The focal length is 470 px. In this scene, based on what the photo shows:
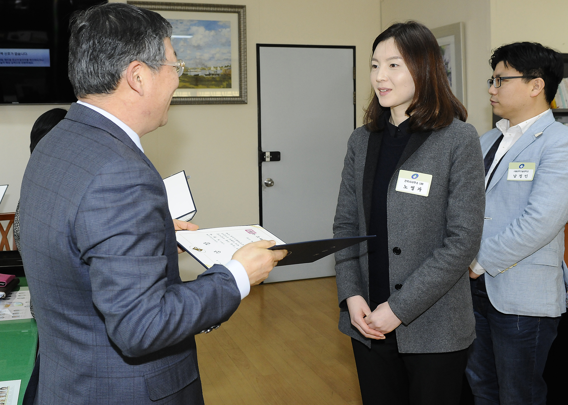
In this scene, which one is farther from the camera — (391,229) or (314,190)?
(314,190)

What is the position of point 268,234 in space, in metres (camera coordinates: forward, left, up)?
(1.29, 0.04, -0.09)

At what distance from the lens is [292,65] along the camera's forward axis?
478cm

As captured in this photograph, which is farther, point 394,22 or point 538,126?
point 394,22

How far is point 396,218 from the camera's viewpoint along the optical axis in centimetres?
142

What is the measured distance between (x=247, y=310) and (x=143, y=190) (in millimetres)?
3411

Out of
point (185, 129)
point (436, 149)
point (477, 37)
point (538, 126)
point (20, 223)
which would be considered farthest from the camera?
point (185, 129)

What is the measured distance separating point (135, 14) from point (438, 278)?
1044 millimetres

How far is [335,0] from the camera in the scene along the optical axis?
4.89 m

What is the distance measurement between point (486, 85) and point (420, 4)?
1241 mm

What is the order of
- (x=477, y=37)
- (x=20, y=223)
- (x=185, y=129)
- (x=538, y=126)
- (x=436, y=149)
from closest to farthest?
(x=20, y=223), (x=436, y=149), (x=538, y=126), (x=477, y=37), (x=185, y=129)

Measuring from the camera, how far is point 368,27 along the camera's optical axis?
5012 millimetres

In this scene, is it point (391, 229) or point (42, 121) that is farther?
point (42, 121)

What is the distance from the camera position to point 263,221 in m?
4.86

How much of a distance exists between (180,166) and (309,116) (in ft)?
4.70

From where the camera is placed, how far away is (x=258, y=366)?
10.0 feet

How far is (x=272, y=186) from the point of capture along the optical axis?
15.9 ft

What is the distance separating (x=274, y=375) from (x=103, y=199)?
238 cm

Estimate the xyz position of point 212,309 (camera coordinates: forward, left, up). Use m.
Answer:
(0.90, 0.14, -0.21)

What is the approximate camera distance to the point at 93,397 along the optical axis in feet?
3.11

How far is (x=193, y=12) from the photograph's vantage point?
4473 millimetres

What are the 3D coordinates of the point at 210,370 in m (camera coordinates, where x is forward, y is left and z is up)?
(2.99, 0.47, -1.08)

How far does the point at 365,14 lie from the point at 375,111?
12.6 feet
